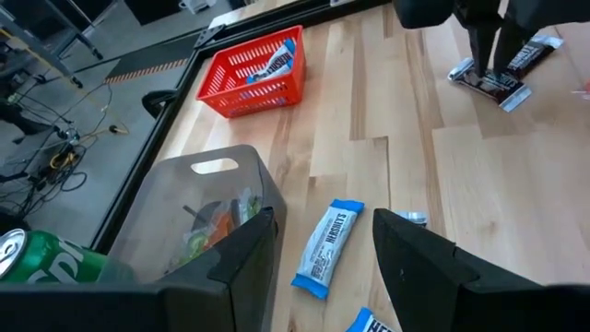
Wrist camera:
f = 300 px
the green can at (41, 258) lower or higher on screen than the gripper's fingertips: lower
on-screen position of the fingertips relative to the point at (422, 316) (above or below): above
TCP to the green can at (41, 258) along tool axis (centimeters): 11.8
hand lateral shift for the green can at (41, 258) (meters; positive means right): -0.234
